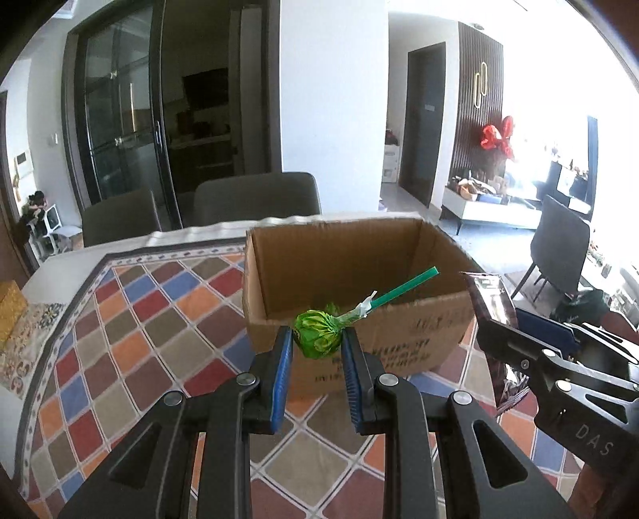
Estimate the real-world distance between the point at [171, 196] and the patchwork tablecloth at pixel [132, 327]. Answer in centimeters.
130cm
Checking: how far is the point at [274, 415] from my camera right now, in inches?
3in
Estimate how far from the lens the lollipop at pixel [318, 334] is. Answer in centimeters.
12cm
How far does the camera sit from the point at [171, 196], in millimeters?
1321mm
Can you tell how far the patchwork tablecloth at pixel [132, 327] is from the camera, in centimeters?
33cm
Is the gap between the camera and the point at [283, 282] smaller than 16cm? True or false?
false
